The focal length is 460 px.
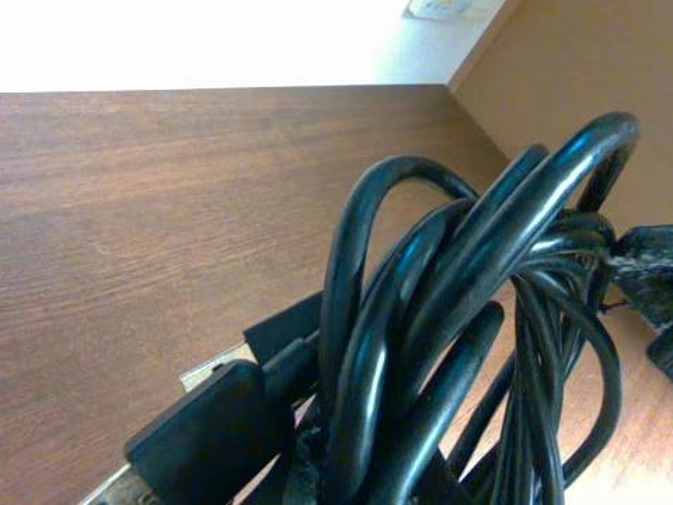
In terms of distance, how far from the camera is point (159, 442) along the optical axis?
0.073 metres

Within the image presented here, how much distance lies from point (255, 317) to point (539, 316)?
34.7cm

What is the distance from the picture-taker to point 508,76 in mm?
815

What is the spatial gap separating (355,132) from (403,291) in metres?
0.627

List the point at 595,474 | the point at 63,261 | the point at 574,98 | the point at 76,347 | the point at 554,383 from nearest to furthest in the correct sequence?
the point at 554,383 < the point at 76,347 < the point at 63,261 < the point at 595,474 < the point at 574,98

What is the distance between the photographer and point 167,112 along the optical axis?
1.771 ft

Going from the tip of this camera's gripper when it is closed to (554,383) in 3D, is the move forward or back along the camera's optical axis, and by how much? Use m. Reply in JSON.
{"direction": "forward", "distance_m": 0.027}

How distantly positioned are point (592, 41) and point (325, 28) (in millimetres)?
436

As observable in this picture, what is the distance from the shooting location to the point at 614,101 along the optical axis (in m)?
0.693

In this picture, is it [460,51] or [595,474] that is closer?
[595,474]

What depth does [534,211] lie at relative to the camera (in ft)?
0.251

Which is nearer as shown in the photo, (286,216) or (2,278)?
(2,278)

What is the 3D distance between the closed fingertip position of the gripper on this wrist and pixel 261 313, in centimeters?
35.7

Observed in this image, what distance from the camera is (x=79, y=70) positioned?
1.595 feet

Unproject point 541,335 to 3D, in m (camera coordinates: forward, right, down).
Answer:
(0.121, 0.056, 0.023)

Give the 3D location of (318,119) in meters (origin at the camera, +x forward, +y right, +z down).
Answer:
(0.657, -0.024, -0.190)

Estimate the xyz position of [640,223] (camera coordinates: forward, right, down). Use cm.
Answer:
(70.1, 49.5, -4.7)

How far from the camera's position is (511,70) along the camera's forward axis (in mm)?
808

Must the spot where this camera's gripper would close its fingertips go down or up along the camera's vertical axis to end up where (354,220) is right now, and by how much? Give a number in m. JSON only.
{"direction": "up", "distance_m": 0.040}

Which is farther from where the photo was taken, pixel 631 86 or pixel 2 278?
pixel 631 86

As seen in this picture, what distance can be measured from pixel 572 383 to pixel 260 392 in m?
0.592

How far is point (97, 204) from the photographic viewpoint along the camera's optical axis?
0.438 m

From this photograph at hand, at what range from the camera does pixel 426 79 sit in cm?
84.9

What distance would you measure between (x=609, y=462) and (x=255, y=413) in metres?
0.591

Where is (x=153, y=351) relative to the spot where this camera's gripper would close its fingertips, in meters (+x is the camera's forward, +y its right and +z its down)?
(0.287, -0.155, 0.047)

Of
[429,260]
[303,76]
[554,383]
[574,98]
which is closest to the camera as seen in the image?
[429,260]
